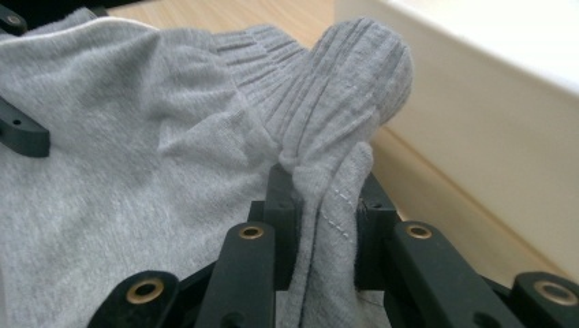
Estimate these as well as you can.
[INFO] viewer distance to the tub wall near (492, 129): 146 mm.
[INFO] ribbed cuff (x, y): (342, 116)
